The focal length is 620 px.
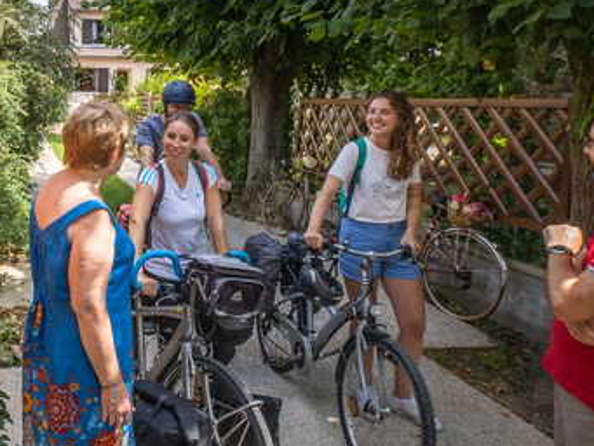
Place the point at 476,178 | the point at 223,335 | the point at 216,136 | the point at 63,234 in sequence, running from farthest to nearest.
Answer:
the point at 216,136, the point at 476,178, the point at 223,335, the point at 63,234

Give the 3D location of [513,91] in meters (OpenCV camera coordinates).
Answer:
(2.88, -1.86, 9.21)

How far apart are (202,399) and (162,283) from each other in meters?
0.63

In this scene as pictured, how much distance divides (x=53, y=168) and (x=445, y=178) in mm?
9476

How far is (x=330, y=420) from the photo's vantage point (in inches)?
163

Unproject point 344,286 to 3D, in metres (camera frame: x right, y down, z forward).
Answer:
(0.26, 0.38, 4.12)

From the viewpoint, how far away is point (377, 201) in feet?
12.9

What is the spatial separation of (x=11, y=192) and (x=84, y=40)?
3903 cm

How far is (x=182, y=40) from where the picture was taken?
9462 mm

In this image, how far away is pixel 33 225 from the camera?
2129mm

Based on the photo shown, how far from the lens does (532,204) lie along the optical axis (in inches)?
253

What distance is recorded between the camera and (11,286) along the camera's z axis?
18.7 ft

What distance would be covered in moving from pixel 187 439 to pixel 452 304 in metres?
4.72

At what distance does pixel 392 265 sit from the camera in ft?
12.9

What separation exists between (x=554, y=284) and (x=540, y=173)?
414cm

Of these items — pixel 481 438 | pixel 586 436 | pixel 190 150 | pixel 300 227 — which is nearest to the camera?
pixel 586 436

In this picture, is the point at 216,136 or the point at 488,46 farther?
the point at 216,136

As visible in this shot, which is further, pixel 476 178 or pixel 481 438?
pixel 476 178

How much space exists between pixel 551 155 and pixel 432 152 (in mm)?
1776

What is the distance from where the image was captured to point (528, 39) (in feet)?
11.9

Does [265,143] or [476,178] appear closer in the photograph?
[476,178]

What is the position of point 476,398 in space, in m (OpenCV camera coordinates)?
(1.16, 1.16, 4.77)

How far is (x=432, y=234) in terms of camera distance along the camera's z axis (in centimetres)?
686
